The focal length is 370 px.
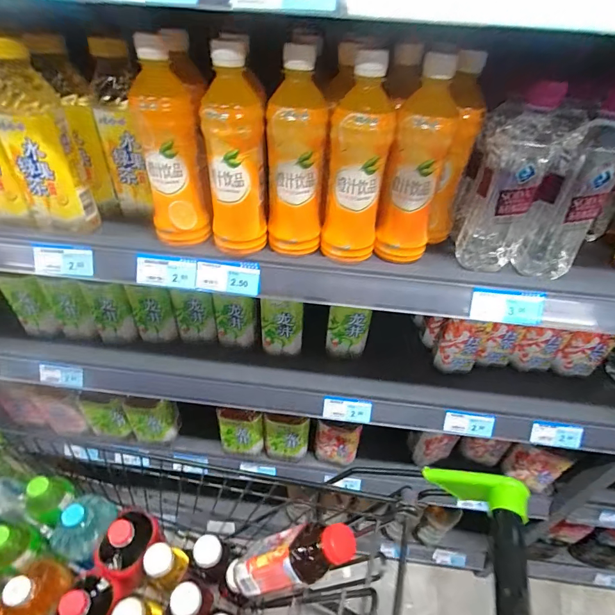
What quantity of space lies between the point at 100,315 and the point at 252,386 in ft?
0.927

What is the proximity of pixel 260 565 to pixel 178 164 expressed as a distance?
0.508 metres

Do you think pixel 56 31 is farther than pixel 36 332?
No

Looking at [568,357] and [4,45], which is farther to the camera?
[568,357]

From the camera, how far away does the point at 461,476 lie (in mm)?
364

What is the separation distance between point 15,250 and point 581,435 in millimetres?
870

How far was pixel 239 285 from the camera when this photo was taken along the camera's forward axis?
452 millimetres

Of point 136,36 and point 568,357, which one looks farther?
point 568,357

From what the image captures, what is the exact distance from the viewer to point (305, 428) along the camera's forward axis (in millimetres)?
714

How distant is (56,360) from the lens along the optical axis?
641 millimetres

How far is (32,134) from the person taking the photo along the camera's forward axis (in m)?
0.393

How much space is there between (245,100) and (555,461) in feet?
2.618

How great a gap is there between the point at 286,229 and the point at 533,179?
0.270 meters

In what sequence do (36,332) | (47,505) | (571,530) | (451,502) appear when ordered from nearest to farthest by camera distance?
(47,505)
(36,332)
(451,502)
(571,530)

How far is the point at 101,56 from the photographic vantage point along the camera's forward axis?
402 mm

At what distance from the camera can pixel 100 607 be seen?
516 mm

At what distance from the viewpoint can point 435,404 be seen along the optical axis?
0.606m

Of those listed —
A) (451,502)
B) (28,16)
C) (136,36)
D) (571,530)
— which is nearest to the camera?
(136,36)

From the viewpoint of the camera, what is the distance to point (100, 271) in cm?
46.5

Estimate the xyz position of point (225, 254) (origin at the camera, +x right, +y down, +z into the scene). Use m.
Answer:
(-0.101, -0.065, 0.451)

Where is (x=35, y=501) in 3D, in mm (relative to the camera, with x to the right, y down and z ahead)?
(-435, 310, 591)

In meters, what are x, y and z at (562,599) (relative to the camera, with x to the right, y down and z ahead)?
(0.750, 0.859, 1.084)

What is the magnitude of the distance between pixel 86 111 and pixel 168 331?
1.145 feet
